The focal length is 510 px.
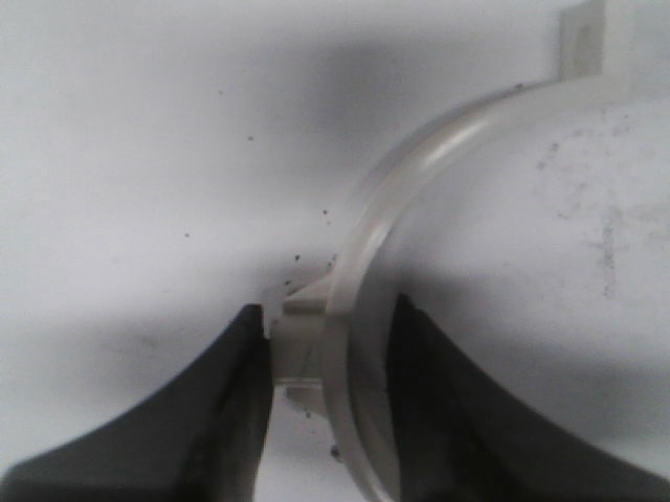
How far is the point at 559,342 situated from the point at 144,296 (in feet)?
0.342

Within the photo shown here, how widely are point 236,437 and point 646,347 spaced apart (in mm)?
101

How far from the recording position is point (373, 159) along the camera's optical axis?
0.403 feet

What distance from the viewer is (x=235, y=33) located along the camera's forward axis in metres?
0.120

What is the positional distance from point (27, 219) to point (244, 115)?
0.200 ft

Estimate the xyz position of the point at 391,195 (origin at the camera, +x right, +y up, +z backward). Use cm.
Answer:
(1.2, 0.7, -11.6)

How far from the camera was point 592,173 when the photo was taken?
121 mm

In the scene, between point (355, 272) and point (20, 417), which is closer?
point (355, 272)

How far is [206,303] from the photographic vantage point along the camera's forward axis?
13.0 cm

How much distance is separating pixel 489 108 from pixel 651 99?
0.038 m

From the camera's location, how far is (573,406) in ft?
0.426

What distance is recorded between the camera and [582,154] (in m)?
0.120

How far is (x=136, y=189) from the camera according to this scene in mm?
127

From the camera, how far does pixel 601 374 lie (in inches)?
5.05

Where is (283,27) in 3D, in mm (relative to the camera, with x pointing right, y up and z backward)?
(-12, 46, -120)

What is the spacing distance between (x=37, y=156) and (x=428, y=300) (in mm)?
103

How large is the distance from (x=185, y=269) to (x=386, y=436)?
0.065 m

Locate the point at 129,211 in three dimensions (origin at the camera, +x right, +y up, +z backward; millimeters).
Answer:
(-51, 4, -128)

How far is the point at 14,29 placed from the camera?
12.3 cm
